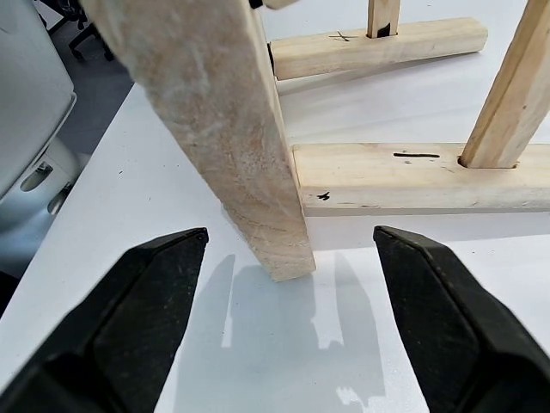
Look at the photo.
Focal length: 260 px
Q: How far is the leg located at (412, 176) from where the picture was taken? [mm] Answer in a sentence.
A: The leg located at (412, 176) sits 133 mm from the camera.
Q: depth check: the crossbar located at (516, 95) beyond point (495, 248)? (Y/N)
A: N
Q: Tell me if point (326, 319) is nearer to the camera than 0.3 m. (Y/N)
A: Y
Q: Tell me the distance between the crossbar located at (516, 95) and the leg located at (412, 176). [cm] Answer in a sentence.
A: The actual distance between the crossbar located at (516, 95) and the leg located at (412, 176) is close to 5.0 cm.
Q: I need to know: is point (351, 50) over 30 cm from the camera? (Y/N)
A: N
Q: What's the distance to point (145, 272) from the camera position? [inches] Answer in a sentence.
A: Point (145, 272) sits 2.5 in from the camera.
